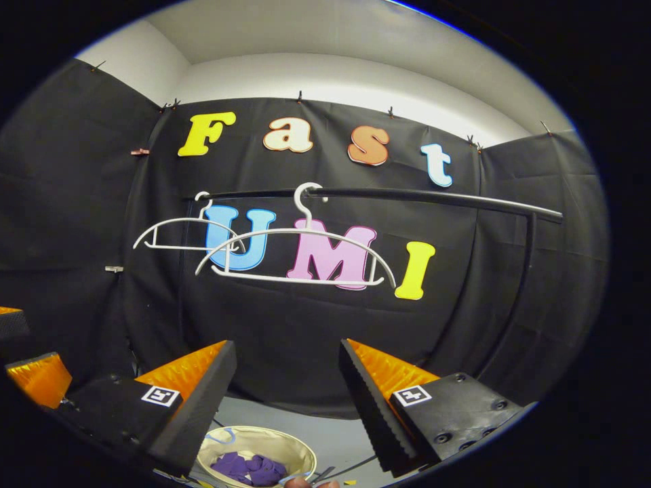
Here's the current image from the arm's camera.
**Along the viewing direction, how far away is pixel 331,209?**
about 89.5 cm

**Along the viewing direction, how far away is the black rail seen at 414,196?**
about 27.8 cm

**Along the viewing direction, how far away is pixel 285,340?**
about 84.0 cm

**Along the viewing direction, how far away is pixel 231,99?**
about 85.4 cm

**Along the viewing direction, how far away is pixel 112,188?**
about 65.7 cm

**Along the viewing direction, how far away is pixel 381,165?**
about 92.1 cm

